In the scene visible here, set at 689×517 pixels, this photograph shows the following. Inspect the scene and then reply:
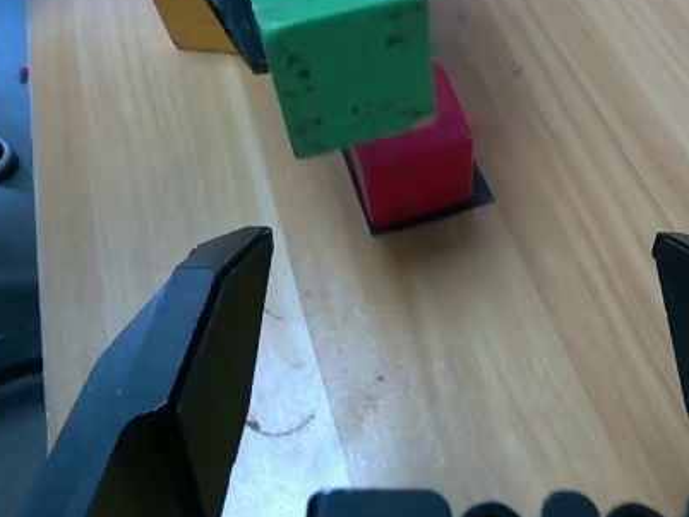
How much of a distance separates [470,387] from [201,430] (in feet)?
0.480

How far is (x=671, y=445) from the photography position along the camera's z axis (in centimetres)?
20.6

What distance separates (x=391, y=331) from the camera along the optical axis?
0.777ft

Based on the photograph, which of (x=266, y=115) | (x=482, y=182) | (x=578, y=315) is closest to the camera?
(x=578, y=315)

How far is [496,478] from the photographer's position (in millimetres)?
209

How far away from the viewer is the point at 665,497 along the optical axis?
199 mm

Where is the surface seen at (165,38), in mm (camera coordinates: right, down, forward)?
(-83, -103, 320)

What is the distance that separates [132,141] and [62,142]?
31mm

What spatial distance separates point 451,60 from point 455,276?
0.106 m

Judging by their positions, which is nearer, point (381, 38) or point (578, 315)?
point (381, 38)

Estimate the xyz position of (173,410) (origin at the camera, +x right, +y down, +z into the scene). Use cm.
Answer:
(-2.0, 1.8, 8.3)

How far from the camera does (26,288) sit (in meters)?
0.478

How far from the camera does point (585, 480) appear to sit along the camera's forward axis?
20.5 cm

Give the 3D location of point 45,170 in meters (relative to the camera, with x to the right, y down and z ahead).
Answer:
(-0.123, -0.037, 0.289)

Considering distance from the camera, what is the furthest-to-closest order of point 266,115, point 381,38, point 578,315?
point 266,115, point 578,315, point 381,38

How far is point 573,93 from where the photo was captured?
0.902 ft

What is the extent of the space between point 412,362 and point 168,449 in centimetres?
15.1

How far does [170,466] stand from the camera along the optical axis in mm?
89

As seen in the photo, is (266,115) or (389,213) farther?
(266,115)

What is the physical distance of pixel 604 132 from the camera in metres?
0.264

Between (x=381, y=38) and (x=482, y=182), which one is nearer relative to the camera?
(x=381, y=38)

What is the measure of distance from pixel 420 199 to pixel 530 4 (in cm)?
12.6

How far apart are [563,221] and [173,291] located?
18.2 centimetres
